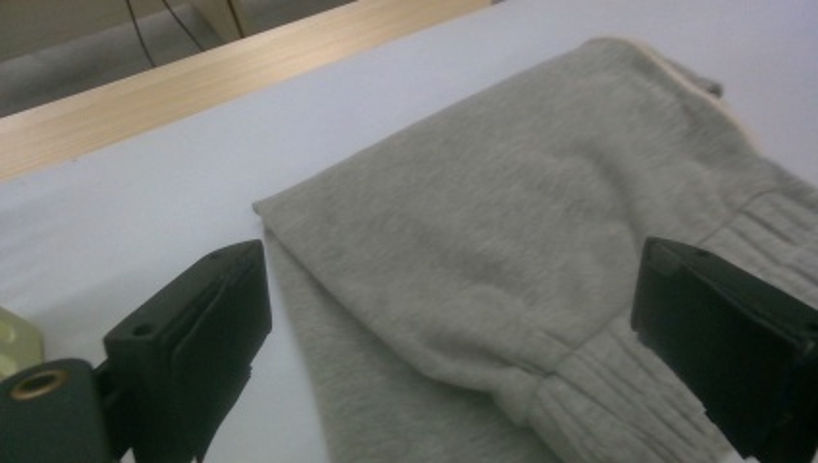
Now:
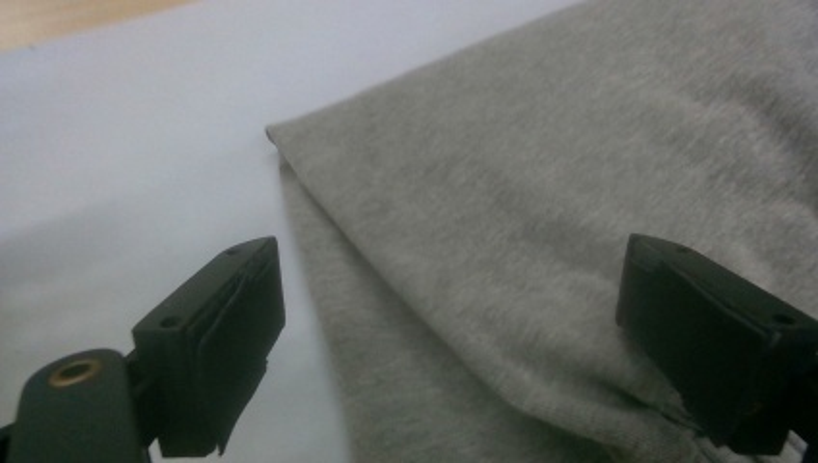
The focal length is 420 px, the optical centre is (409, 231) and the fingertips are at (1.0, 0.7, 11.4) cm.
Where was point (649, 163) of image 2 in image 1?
[524, 203]
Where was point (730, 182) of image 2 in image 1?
[578, 212]
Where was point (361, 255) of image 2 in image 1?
[323, 287]
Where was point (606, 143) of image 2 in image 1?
[494, 193]
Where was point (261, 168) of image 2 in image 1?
[249, 233]
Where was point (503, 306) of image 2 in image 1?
[423, 312]
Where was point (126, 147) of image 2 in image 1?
[147, 227]
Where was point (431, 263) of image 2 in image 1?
[373, 288]
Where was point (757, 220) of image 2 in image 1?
[596, 236]
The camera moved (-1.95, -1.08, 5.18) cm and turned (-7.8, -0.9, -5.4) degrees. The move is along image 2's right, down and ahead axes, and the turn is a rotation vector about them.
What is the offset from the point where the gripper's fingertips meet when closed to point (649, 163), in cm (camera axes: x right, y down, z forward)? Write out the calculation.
Same point in image 1: (524, 203)
Lens distortion: small
Corrected for the turn = (524, 203) rotated by (7.8, 0.9, 5.4) degrees = (538, 156)
Disparity in x = 538 - 649 = -111 px
Pixels from centre = 538 - 409 = 129 px
Depth = (focal length × move right - pixels from centre × move ahead) / disparity = (420 × (-1.95) - 129 × 5.18) / (-111) = (-819 - 668.22) / (-111) = -1487.22 / (-111) = 13.4 cm
Right of the camera = (x - centre x) × depth / focal length = (649 - 409) × 13.4 / 420 = 7.7 cm
Down from the camera = (y - centre y) × depth / focal length = (163 - 231) × 13.4 / 420 = -2.2 cm
From the fingertips = (right, down, depth) - fingertips = (7.7, -2.2, 13.4) - (1.0, 0.7, 11.4) = (6.7, -2.9, 2.0) cm
If I closed now, would that point be between the fingertips? no
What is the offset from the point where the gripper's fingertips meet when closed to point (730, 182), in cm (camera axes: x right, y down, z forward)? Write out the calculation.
Same point in image 1: (578, 212)
Lens distortion: small
Corrected for the turn = (578, 212) rotated by (7.8, 0.9, 5.4) degrees = (592, 171)
Disparity in x = 592 - 730 = -138 px
Pixels from centre = 592 - 409 = 183 px
Depth = (focal length × move right - pixels from centre × move ahead) / disparity = (420 × (-1.95) - 183 × 5.18) / (-138) = (-819 - 947.94) / (-138) = -1766.94 / (-138) = 12.8 cm
Right of the camera = (x - centre x) × depth / focal length = (730 - 409) × 12.8 / 420 = 9.8 cm
Down from the camera = (y - centre y) × depth / focal length = (182 - 231) × 12.8 / 420 = -1.5 cm
From the fingertips = (right, down, depth) - fingertips = (9.8, -1.5, 12.8) - (1.0, 0.7, 11.4) = (8.8, -2.2, 1.4) cm
If I closed now, would that point be between the fingertips? no
